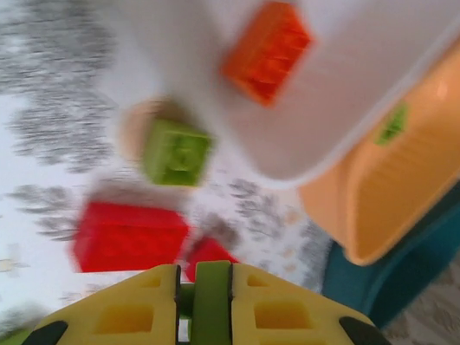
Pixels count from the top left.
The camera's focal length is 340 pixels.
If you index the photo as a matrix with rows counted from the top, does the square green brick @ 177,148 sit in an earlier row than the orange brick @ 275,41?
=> No
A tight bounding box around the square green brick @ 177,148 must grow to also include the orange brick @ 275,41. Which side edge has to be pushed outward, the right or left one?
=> Right
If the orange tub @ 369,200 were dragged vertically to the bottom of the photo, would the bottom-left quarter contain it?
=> No
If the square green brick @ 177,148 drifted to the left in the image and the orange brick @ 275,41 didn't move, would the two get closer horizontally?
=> No
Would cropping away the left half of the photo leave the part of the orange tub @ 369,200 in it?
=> Yes
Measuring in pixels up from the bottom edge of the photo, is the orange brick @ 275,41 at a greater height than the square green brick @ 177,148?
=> Yes
